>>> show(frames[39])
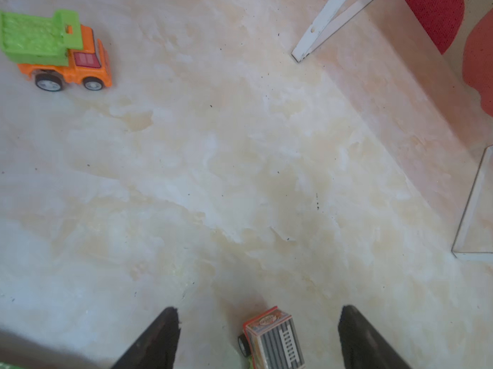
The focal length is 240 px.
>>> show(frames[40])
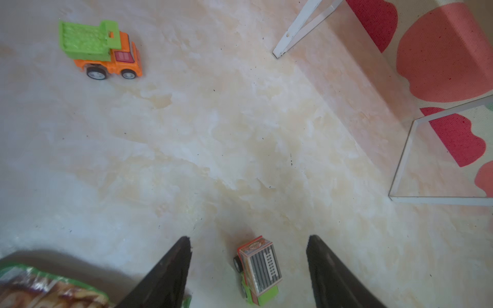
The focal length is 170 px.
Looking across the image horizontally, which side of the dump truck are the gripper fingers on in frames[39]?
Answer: right
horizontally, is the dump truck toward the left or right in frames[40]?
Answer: left
